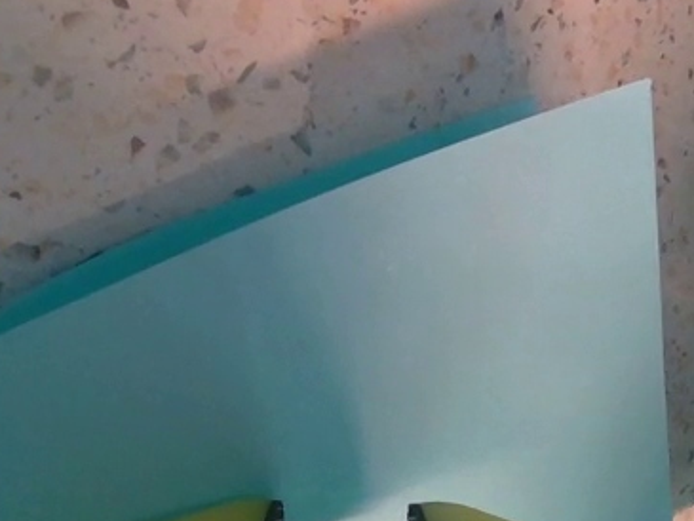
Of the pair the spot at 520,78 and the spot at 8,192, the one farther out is the spot at 520,78.
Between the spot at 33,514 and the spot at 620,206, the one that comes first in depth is the spot at 33,514.
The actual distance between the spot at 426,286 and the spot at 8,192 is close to 5.7 cm.
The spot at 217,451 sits 9.3 cm from the camera.
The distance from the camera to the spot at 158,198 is 8.8 cm.
